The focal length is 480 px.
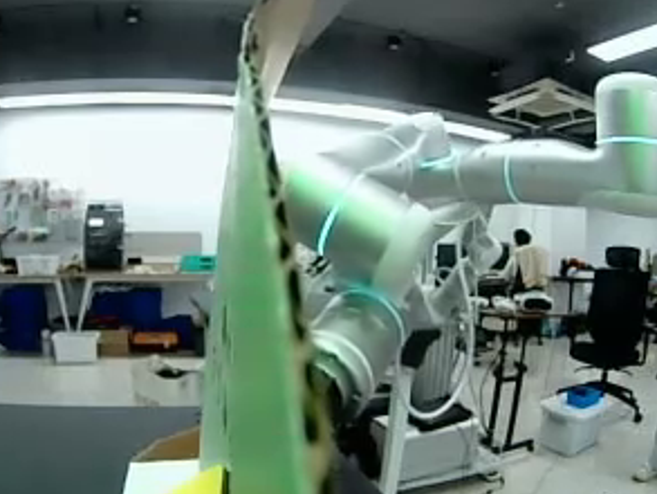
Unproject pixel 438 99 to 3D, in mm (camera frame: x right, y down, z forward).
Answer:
(1304, -1690, 5203)

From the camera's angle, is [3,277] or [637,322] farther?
[3,277]

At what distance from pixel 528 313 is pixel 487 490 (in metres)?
0.810

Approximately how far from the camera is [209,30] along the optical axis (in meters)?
4.438

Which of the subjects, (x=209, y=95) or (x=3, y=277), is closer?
(x=3, y=277)

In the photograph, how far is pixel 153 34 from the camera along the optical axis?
426.0 cm

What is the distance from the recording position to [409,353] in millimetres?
1503

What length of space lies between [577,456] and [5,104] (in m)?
5.820

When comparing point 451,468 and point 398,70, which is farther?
point 398,70

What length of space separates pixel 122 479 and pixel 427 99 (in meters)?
5.291

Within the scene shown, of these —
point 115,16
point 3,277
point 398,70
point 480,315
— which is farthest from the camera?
point 398,70

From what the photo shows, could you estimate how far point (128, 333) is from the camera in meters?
3.875

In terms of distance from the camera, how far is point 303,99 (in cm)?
501.9

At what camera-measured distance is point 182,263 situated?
418.7 cm

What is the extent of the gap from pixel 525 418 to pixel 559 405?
1.699 ft

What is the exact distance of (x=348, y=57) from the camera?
16.049 ft

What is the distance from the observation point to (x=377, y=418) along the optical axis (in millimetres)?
1802

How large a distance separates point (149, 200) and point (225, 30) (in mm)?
1959

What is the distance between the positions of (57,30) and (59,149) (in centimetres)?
129.6

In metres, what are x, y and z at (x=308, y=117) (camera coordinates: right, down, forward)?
(-0.195, -1.471, 5.273)

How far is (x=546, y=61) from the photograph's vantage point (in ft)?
15.571

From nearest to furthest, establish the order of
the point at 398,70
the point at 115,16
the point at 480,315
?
the point at 480,315
the point at 115,16
the point at 398,70

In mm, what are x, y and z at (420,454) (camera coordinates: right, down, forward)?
(387, 794, 1712)
